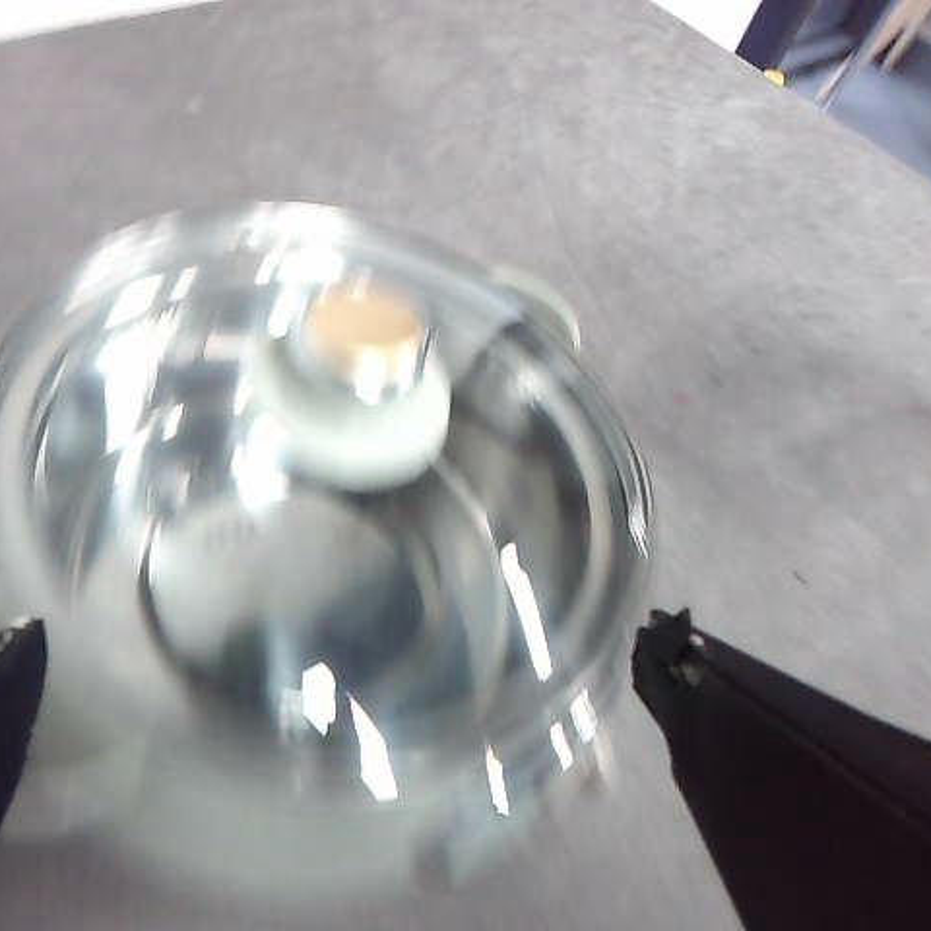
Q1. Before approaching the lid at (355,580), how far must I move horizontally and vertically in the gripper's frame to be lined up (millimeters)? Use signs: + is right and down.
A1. [5, 129]

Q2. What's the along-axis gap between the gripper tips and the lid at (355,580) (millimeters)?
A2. 263

